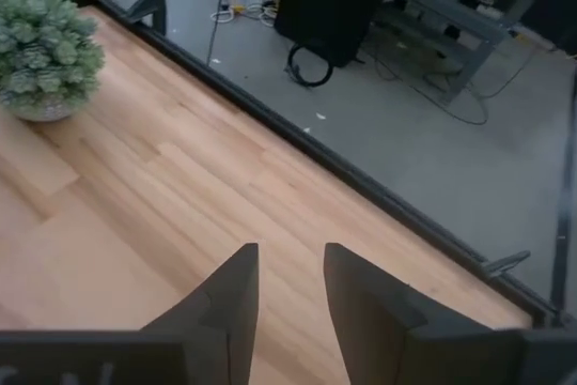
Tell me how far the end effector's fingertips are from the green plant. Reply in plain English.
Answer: From the fingertips, the distance to the green plant comes to 15.0 inches.
